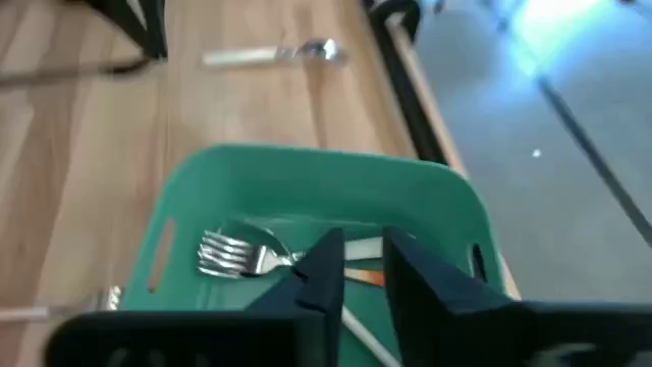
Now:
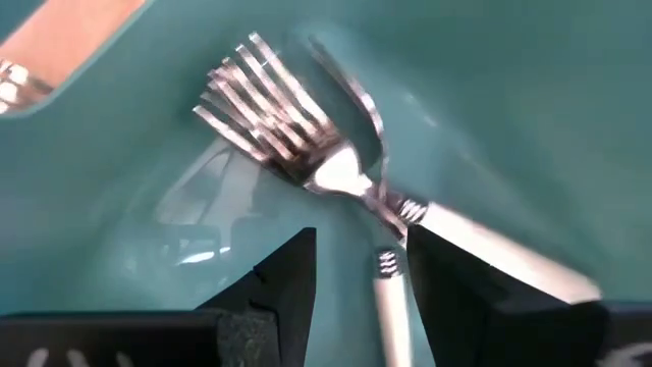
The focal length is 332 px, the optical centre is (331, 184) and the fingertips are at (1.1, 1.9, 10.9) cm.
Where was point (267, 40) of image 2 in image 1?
[212, 230]
